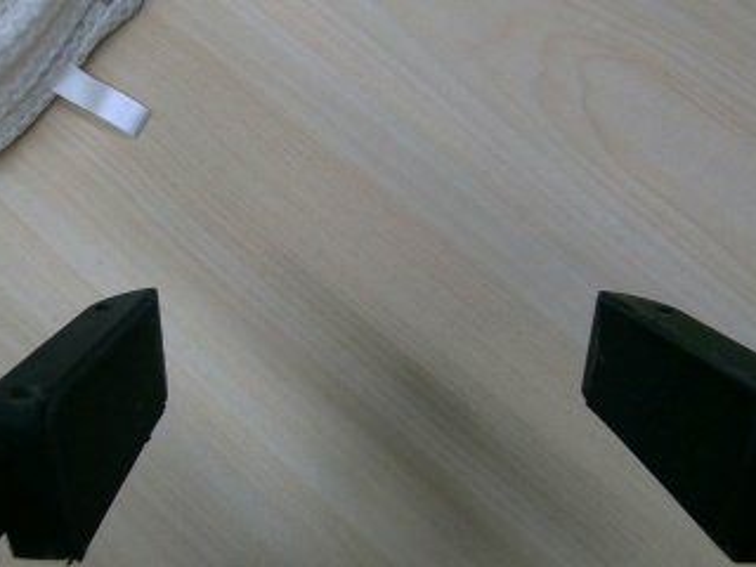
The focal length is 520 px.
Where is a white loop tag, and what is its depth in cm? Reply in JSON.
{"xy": [79, 88], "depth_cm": 16.9}
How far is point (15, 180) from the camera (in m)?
0.17
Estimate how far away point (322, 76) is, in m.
0.16
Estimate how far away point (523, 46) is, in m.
0.16
